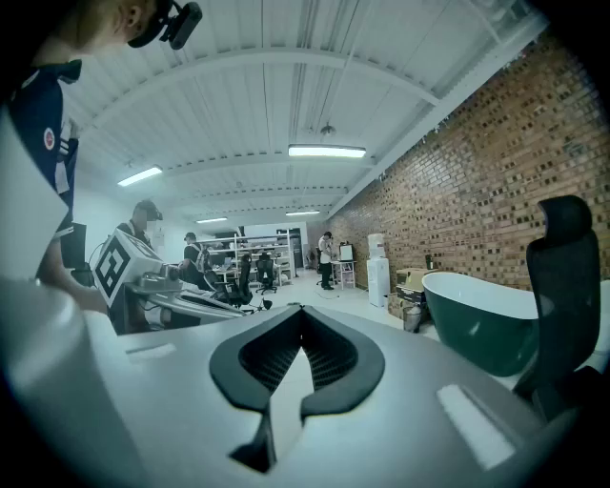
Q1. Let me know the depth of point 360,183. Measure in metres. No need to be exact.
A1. 3.28 m.

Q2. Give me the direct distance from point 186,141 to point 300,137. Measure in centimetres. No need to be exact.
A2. 189 cm.

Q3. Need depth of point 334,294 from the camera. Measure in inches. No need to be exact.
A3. 124 in.

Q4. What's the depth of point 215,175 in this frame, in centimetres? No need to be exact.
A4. 283 cm.

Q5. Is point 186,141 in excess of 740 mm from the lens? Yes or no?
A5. Yes.

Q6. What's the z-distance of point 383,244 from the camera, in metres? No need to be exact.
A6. 2.47 m.

